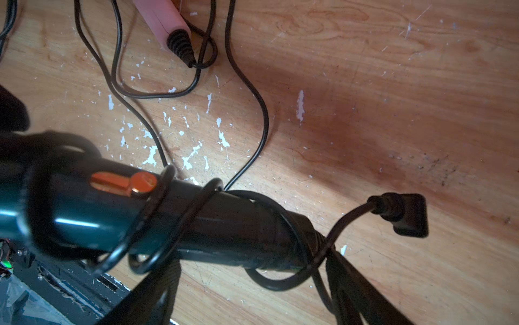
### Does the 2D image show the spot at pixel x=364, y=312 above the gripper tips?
No.

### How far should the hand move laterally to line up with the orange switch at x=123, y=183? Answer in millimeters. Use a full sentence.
The left/right displacement of the orange switch at x=123, y=183 relative to the tool tip is 50 millimeters left.

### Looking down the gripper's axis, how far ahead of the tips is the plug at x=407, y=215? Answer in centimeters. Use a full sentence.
In the gripper's forward direction, the gap from the tips to the plug at x=407, y=215 measures 1.8 centimeters.

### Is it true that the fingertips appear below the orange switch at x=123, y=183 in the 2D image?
Yes.

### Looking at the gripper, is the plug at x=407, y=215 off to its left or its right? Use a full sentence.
In this image, the plug at x=407, y=215 sits on the gripper's right.

